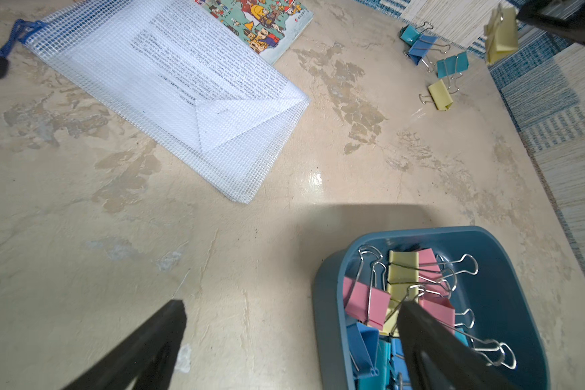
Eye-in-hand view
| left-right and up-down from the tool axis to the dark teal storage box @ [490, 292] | right: 241 millimetres, down: 148 millimetres |
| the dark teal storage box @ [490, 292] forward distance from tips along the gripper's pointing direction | 128 millimetres |
